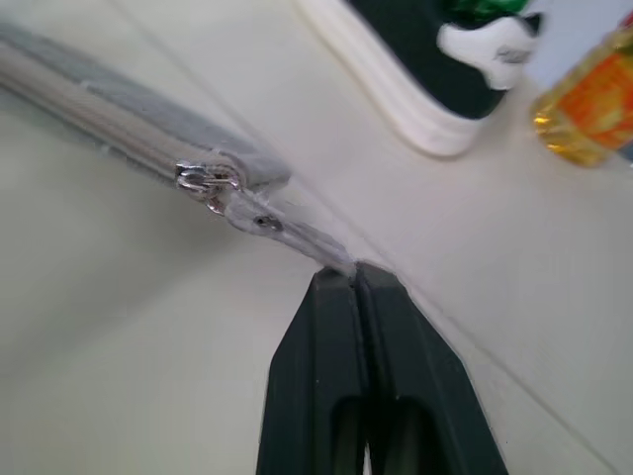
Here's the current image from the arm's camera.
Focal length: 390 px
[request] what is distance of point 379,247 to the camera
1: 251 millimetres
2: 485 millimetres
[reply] 1
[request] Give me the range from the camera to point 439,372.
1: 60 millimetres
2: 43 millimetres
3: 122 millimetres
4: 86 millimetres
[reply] 1
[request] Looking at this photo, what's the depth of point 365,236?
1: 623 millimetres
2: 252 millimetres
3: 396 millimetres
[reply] 2
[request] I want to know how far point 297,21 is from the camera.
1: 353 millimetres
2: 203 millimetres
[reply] 1
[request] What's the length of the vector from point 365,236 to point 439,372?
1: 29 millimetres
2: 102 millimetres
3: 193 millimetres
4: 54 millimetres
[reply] 3
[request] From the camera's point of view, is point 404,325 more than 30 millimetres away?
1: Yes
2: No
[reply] 1
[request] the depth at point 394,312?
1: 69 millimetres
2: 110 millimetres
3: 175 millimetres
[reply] 1
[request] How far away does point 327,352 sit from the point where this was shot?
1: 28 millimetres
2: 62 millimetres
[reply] 2
